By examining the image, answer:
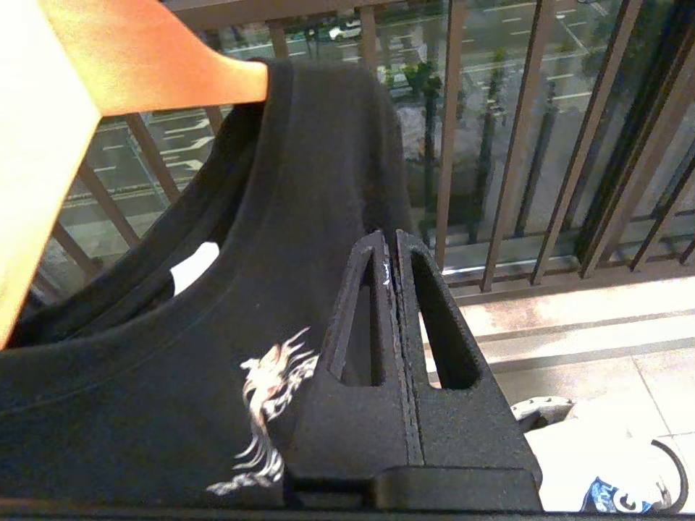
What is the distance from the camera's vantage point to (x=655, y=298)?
1.218 metres

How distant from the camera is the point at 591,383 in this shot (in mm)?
1380

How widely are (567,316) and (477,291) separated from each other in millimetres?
243

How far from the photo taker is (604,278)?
3.990ft

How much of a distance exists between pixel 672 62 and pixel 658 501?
0.765 metres

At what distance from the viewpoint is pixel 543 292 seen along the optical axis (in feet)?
4.021

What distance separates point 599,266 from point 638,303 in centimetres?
14.0

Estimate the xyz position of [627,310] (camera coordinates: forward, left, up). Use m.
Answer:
(1.205, -0.718, -0.128)

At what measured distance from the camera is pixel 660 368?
4.586 feet

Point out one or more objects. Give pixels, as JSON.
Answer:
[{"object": "black T-shirt", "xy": [121, 376]}, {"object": "wooden hanger", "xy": [27, 108]}]

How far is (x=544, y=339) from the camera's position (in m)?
1.203

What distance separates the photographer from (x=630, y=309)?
1.207m

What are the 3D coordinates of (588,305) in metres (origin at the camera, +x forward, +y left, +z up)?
(1.222, -0.626, -0.116)

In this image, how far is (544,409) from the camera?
1.020m

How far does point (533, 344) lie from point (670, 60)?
69.1cm
